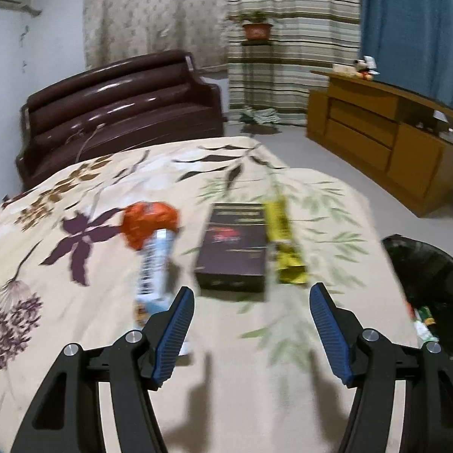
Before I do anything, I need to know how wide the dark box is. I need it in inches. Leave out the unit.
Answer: 2.1
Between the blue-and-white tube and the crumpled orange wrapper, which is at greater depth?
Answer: crumpled orange wrapper
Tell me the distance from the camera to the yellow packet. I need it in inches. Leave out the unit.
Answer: 7.3
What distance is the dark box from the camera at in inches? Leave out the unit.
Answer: 7.2
